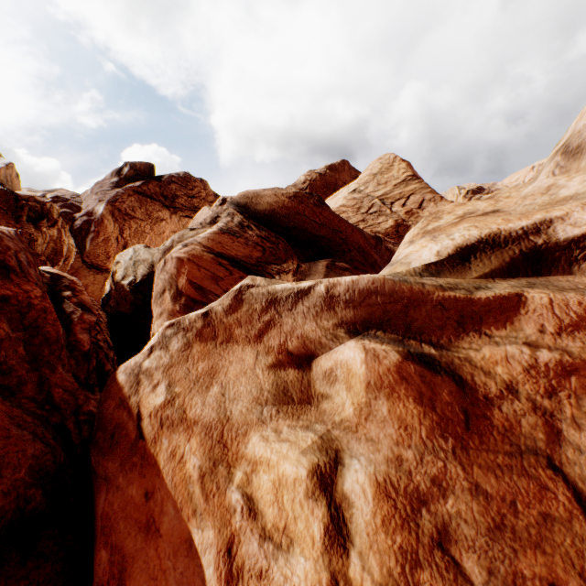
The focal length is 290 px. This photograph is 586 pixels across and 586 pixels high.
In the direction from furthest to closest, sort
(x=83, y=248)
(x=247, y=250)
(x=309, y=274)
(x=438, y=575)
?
(x=83, y=248) > (x=247, y=250) > (x=309, y=274) > (x=438, y=575)

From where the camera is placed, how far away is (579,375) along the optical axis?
2979mm

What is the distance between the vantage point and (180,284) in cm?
872

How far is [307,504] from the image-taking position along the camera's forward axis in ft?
11.5

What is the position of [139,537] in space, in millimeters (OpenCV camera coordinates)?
(-2157, 3445, 4121)

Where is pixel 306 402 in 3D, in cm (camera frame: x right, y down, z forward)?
(21, 170, 456)

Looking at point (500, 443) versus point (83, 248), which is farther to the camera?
point (83, 248)

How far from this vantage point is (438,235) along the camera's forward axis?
4.92 metres

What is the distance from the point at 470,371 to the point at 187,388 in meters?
4.31

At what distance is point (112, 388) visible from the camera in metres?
5.46

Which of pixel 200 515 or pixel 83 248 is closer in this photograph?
pixel 200 515

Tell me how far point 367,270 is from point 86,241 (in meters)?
30.3

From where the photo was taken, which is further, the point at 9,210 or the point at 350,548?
the point at 9,210

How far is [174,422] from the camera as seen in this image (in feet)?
15.6

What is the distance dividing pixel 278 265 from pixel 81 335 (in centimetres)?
634

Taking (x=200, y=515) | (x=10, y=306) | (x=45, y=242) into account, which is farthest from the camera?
(x=45, y=242)

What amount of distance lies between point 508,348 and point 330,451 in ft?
7.96

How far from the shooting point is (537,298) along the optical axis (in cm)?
330

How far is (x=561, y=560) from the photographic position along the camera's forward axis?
8.74ft

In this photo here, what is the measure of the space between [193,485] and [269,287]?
3.23 meters

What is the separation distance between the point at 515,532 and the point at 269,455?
274cm

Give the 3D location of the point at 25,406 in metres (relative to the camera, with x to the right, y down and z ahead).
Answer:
(-5.01, 2.12, 5.48)

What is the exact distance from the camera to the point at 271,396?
4.68m
